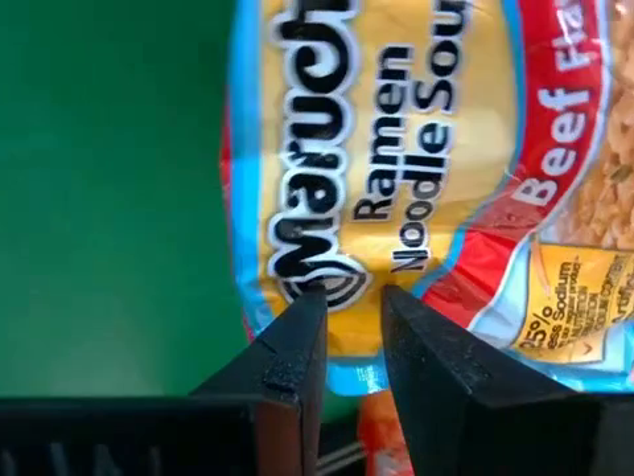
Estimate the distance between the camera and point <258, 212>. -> The camera is 3.7 inches from point <258, 212>.
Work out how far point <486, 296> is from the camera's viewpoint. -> It's 4.3 inches away.
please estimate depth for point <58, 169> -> Estimated at 4.9 inches.
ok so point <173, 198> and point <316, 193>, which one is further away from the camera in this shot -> point <173, 198>
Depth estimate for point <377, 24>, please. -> Approximately 3.2 inches.
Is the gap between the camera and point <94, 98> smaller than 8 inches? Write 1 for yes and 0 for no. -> 1
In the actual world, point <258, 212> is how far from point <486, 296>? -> It's about 2.5 inches.
